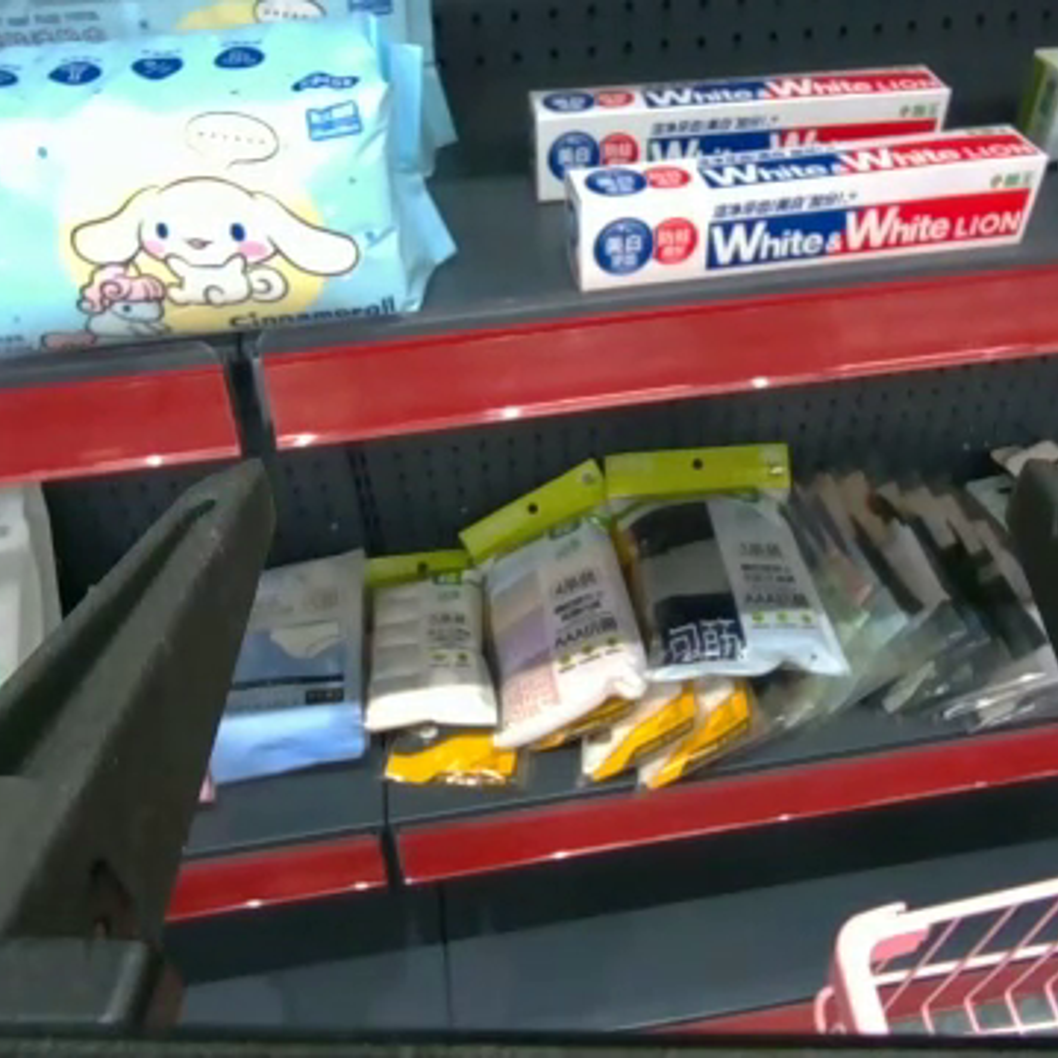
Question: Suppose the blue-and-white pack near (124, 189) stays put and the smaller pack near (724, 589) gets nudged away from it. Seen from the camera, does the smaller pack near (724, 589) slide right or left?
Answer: Right

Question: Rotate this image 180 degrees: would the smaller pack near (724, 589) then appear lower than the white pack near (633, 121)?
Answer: No

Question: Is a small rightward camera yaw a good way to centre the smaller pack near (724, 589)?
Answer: Yes

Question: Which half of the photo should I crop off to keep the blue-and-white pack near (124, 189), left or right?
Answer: Right

